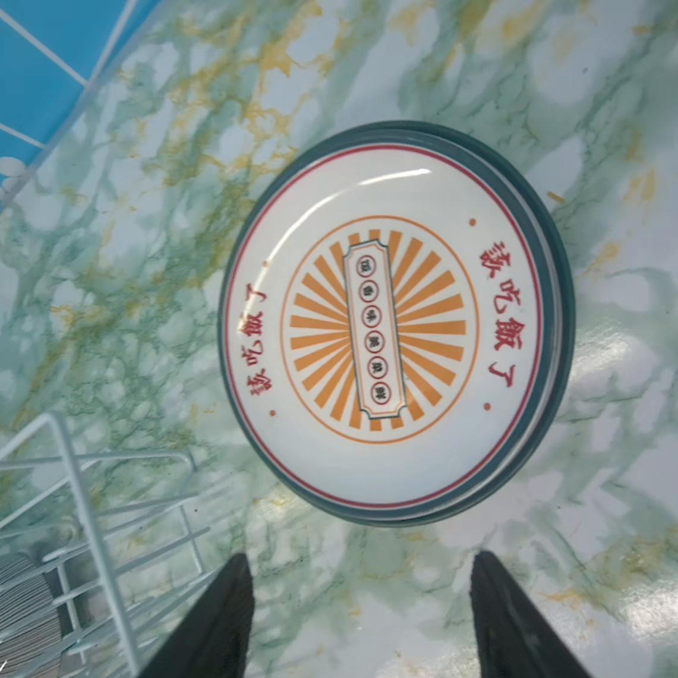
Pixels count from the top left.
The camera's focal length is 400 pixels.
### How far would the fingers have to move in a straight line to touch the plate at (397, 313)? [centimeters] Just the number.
13.6

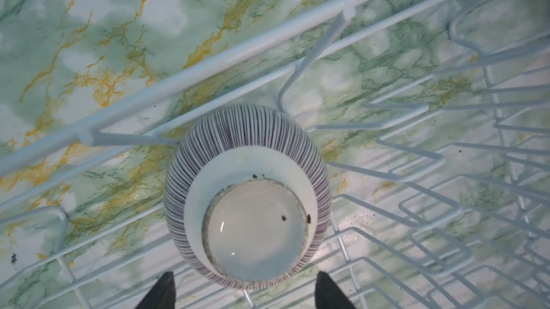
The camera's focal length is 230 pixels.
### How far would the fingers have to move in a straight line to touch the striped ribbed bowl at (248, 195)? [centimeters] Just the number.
3.4

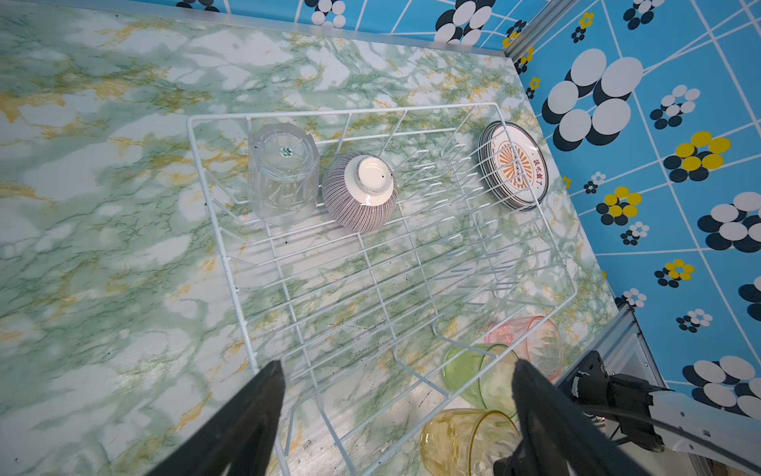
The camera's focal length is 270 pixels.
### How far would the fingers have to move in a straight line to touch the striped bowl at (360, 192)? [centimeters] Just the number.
26.8

